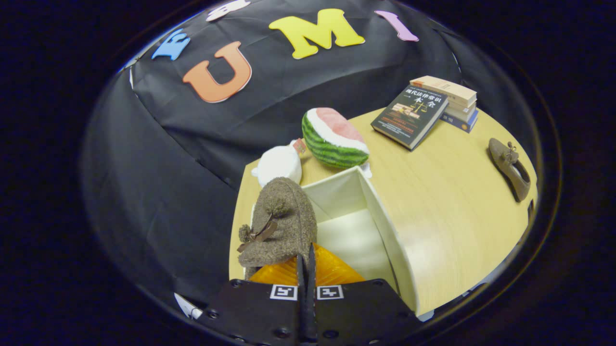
**Is the white plush toy at [279, 164] or is the surface at [412, 238] the farther one from the camera? Use a full sentence.**
Depth comparison of the white plush toy at [279, 164] and the surface at [412, 238]: the farther is the white plush toy at [279, 164].

**what is the distance from camera to the surface at [366, 230] minus the distance to the surface at [299, 230]
Give it in centimetres. Use a full sentence.**
The surface at [366, 230] sits deeper in the scene than the surface at [299, 230], by 15.9 cm.

**What depth does the camera see the watermelon plush at [333, 138] at, in centimetres? Use a full sentence.**
The depth of the watermelon plush at [333, 138] is 36.9 cm.

**camera to the surface at [209, 264] distance pls
Give it in centimetres. Use a full sentence.**
The surface at [209, 264] has a depth from the camera of 55.3 cm.

**Depth-wise, which is further back, the surface at [218, 130] or the surface at [423, 218]? Use a full sentence.**
Out of the surface at [218, 130] and the surface at [423, 218], the one further from the camera is the surface at [218, 130].

**Let me know the depth of the surface at [224, 190]. Give it in centimetres. Use a full sentence.**
The surface at [224, 190] appears at a camera distance of 83.8 cm.

**The watermelon plush at [333, 138] from the white plush toy at [279, 164], distance, in centimetres? Use a full sentence.**
distance from the watermelon plush at [333, 138] to the white plush toy at [279, 164] is roughly 16.6 cm

